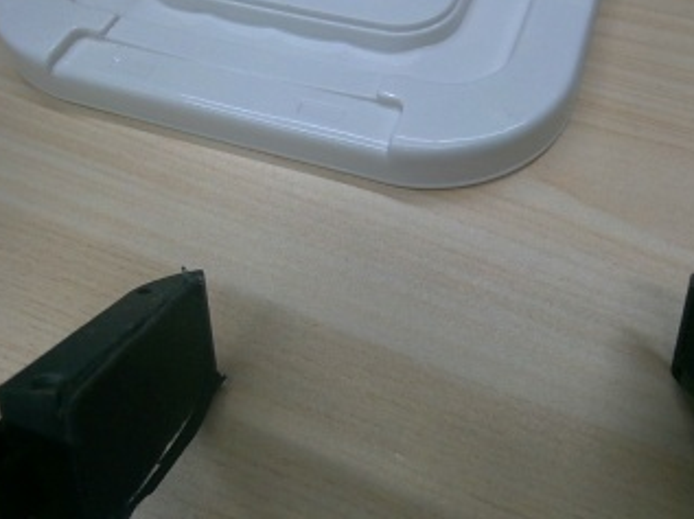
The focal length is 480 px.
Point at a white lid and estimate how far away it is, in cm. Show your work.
Position in the image: (298, 68)
Edge pixels: (44, 90), (570, 90)
Size in pixels = 570 - 44 = 526 px
Physical size ~ 13.9 cm
Depth = focal length * physical size / size in pixels = 480 * 13.9 / 526 = 12.7 cm
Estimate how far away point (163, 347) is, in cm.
6.7
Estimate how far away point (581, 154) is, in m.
0.122
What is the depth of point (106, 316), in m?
0.065
